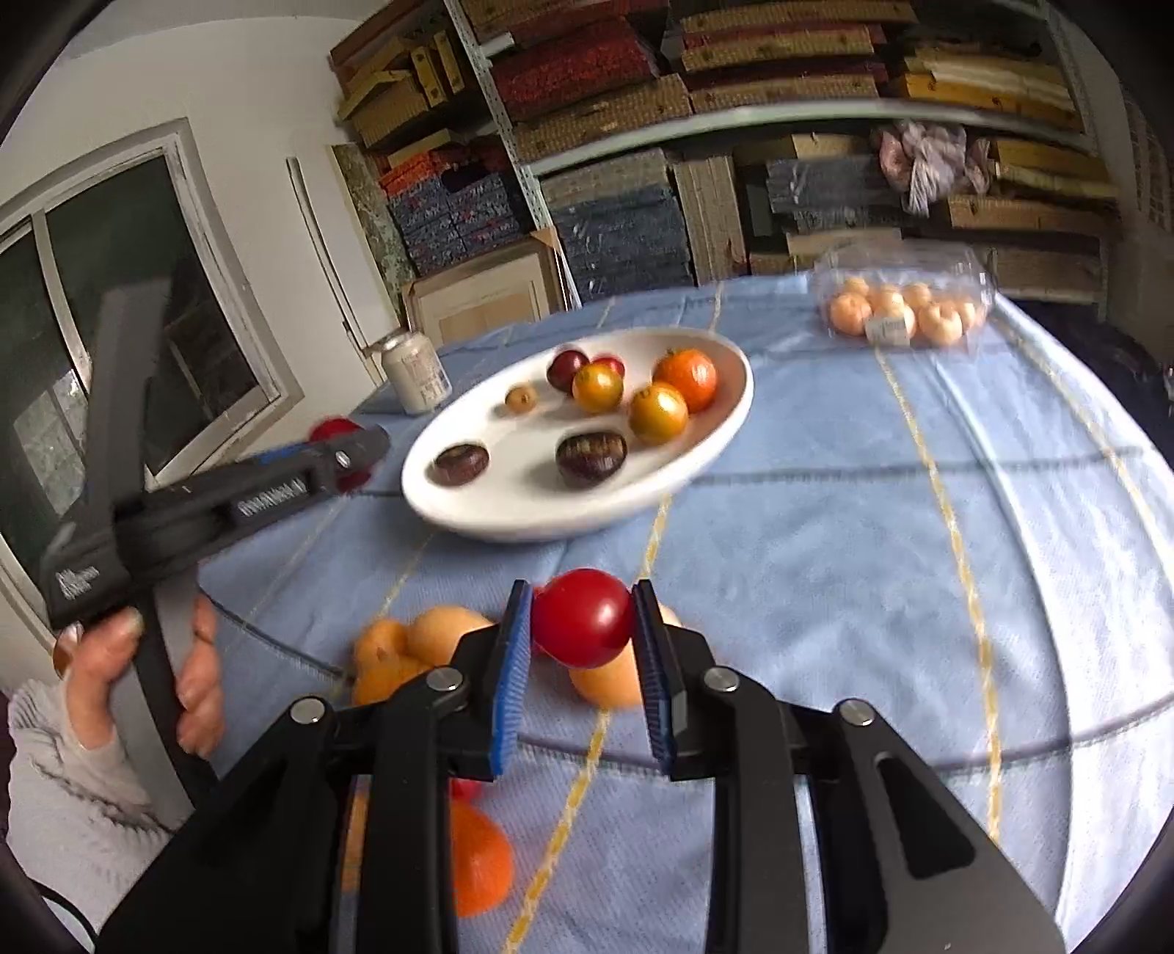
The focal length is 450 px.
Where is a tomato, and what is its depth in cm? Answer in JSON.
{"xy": [585, 614], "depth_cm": 10.8}
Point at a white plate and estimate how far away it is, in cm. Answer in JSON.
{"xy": [519, 498], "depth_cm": 29.2}
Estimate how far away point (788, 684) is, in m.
0.149
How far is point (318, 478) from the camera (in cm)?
14.4
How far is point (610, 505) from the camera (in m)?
0.213
